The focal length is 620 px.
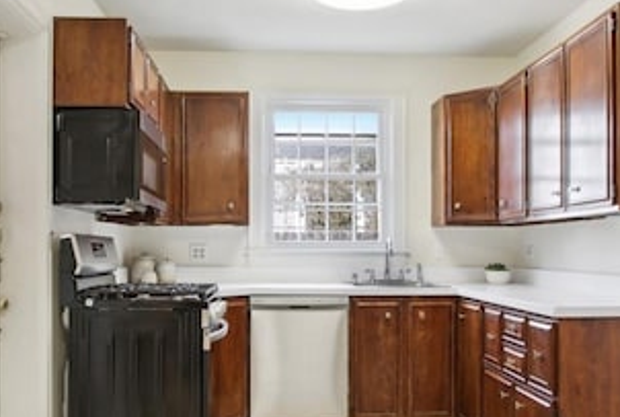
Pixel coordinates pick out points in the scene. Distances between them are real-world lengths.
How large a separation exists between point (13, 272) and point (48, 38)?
1060mm

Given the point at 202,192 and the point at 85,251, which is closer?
the point at 85,251

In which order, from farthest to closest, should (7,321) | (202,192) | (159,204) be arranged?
1. (202,192)
2. (159,204)
3. (7,321)

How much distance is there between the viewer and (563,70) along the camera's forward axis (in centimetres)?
325

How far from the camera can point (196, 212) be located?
13.9ft

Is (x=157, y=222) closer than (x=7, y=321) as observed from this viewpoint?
No

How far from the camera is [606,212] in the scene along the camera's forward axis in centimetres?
290

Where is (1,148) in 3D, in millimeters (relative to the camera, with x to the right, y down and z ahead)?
(-1345, -254, 2640)

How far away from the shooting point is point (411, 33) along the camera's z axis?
4.28m

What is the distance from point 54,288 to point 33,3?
1.23 meters

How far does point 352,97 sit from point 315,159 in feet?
1.76

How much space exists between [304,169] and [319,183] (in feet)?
0.51

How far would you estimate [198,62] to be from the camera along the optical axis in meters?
4.58

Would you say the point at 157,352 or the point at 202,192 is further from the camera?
the point at 202,192

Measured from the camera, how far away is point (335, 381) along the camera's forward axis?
3.87 meters

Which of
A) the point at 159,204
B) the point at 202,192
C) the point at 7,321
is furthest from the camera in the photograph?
the point at 202,192

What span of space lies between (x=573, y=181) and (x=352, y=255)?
184cm

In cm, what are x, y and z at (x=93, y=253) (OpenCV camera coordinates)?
(-108, 23, 302)

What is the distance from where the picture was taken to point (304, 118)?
15.5 ft

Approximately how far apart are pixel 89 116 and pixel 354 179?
7.69ft

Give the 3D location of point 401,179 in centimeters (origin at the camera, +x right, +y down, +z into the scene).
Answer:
(68, -21, 470)

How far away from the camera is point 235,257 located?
4.51m

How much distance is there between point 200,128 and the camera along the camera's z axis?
168 inches
